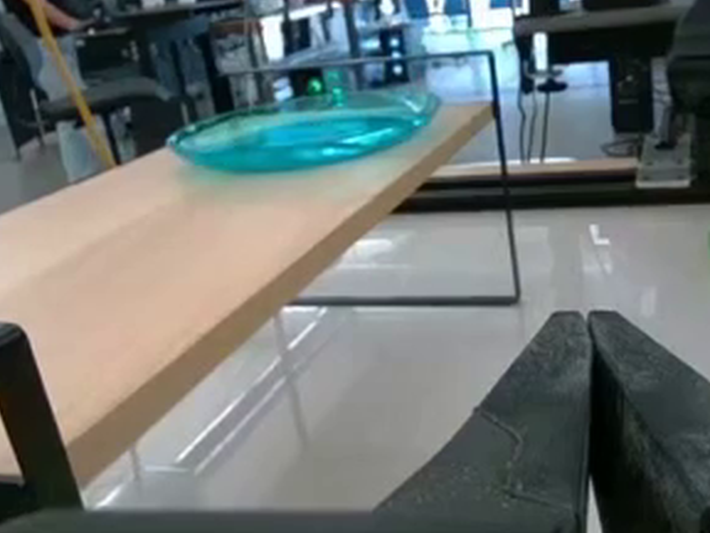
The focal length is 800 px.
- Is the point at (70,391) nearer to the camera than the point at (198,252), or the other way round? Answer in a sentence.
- Between the point at (198,252) and the point at (70,391), the lens is nearest to the point at (70,391).
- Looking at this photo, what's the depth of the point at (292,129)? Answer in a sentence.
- The camera depth at the point at (292,129) is 47.9 cm.
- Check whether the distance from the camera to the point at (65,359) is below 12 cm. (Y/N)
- N.
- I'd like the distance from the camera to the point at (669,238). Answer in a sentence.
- The distance between the camera and the point at (669,238) comes out to 62.3 cm.
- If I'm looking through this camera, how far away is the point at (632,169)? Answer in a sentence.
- The camera sees the point at (632,169) at a depth of 76.6 cm.
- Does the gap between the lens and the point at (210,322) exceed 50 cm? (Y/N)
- N.
